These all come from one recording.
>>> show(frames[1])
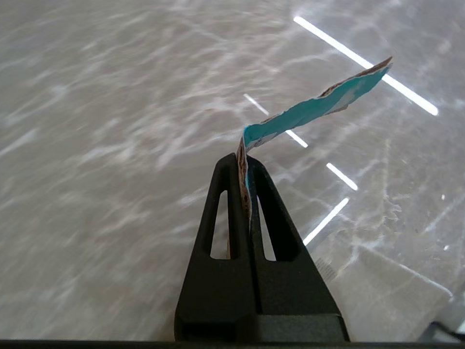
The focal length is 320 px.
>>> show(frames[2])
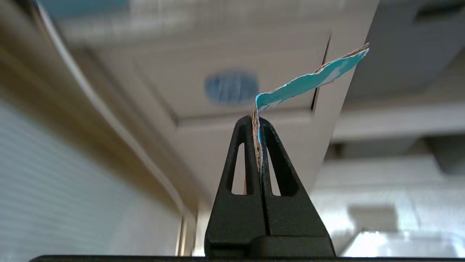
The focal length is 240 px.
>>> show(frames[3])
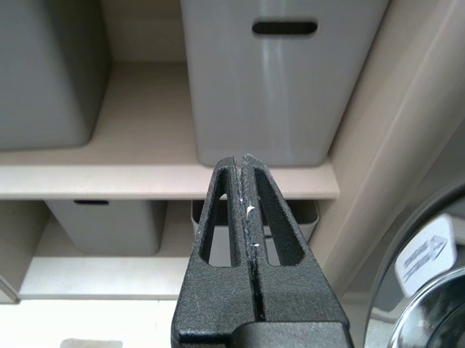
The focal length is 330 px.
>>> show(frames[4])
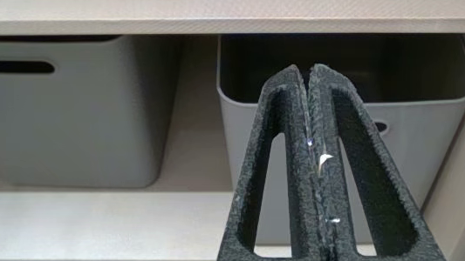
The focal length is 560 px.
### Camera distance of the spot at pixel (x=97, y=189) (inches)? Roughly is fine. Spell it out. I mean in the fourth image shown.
Thirty-three inches.

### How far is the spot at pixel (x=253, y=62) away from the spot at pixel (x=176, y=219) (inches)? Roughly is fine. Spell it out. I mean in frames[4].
Ten inches.

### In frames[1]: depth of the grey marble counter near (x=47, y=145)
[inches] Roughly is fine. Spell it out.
Eight inches.

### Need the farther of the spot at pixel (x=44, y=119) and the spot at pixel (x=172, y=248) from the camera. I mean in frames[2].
The spot at pixel (x=172, y=248).

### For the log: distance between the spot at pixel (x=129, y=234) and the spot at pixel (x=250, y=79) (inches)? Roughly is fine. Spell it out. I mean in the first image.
Five inches.

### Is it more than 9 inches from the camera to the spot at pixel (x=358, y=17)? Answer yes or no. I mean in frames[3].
Yes.

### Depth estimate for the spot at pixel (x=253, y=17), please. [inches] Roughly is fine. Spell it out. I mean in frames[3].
Fifteen inches.

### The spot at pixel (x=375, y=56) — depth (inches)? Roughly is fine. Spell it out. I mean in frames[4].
Thirty-three inches.

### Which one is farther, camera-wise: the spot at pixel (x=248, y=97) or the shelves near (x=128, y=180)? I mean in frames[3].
The shelves near (x=128, y=180).

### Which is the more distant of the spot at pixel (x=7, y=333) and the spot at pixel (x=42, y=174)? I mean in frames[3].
The spot at pixel (x=7, y=333).

